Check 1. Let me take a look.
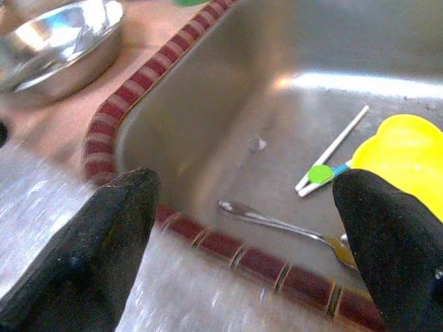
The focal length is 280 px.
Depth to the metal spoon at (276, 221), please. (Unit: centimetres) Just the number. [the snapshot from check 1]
29.0
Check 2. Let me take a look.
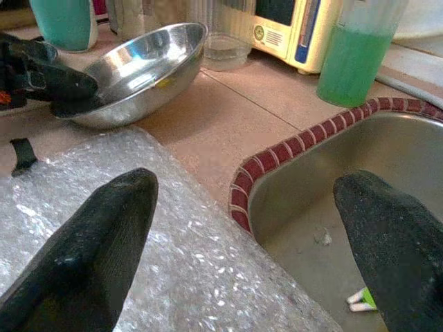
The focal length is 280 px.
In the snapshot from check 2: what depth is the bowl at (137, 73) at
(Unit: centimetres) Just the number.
31.9
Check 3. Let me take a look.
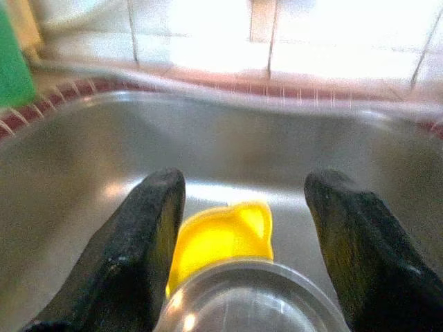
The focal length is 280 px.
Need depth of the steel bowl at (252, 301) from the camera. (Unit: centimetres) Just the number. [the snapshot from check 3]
22.9
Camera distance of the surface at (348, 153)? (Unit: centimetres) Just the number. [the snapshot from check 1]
30.6
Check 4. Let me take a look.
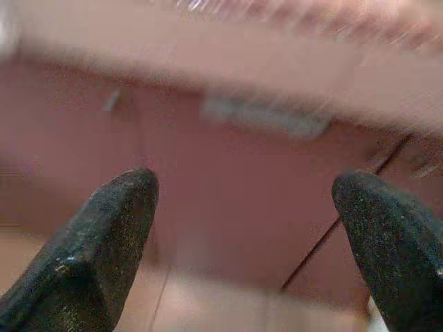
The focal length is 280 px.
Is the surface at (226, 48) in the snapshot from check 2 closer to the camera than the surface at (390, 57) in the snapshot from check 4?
No
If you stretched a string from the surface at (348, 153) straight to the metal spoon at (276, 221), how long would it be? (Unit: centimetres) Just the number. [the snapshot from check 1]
11.1
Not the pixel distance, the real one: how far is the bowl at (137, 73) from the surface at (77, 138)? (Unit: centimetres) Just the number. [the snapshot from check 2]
11.2
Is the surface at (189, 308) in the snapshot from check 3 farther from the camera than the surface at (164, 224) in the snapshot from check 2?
Yes
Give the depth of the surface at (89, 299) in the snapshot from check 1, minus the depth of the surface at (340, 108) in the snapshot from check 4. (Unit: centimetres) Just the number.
-18.3
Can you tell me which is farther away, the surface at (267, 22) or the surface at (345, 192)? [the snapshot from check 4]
surface at (267, 22)
